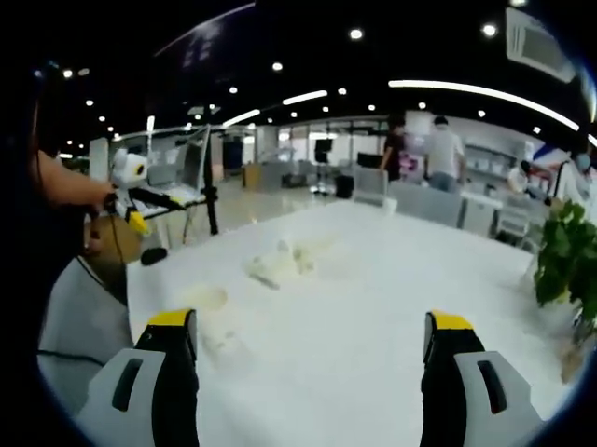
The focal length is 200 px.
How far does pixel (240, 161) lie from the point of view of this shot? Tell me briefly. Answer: Somewhere near 5695 mm.
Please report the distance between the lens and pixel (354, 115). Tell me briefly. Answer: That's 5158 mm.
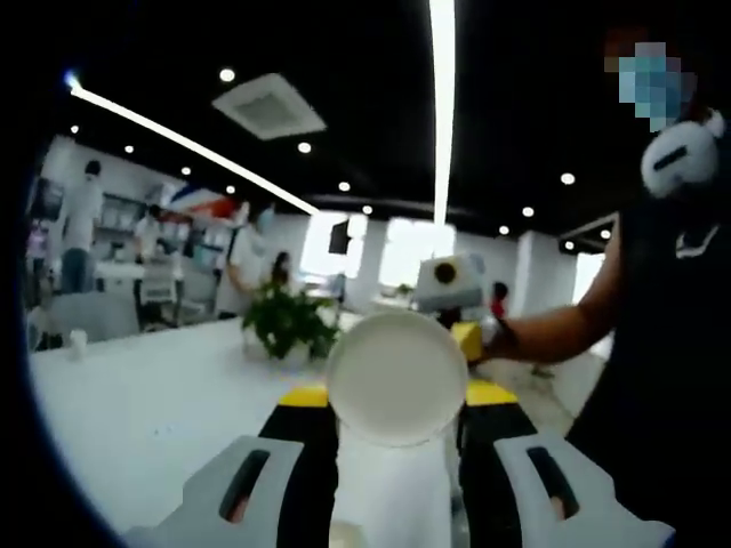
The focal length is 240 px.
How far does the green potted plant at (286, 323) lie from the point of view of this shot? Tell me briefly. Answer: Somewhere near 719 mm.
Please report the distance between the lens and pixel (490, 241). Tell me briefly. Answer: That's 5419 mm.
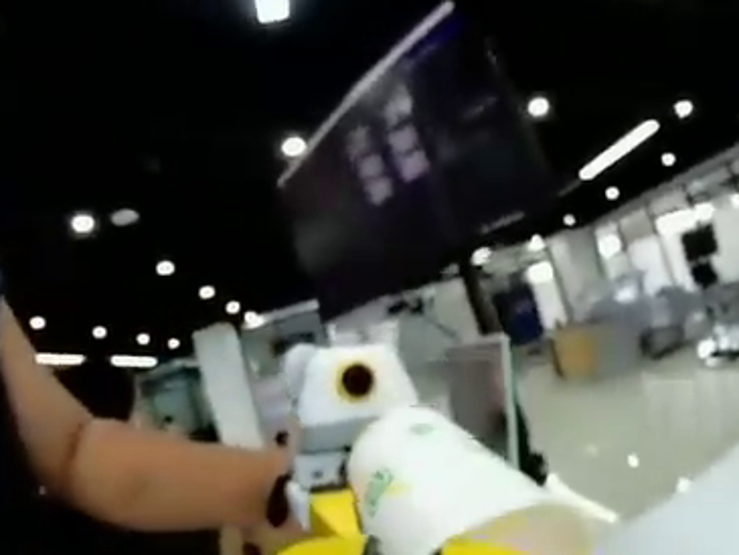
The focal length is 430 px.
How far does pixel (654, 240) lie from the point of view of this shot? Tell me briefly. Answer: Somewhere near 5266 mm.
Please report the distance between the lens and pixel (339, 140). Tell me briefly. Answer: That's 765 mm.
